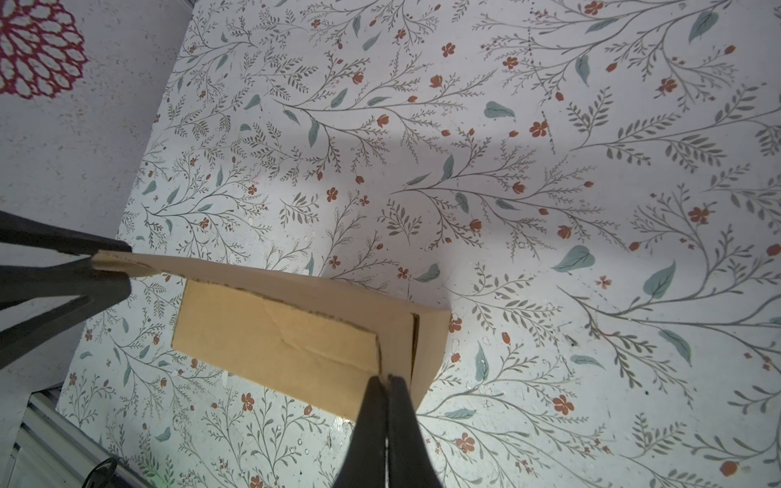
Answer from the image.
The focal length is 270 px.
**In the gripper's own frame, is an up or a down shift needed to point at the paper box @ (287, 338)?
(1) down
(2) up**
(1) down

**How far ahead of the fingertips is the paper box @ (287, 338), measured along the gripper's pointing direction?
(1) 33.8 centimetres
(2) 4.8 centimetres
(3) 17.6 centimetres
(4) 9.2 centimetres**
(2) 4.8 centimetres

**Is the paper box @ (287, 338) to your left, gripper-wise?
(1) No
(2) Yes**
(2) Yes

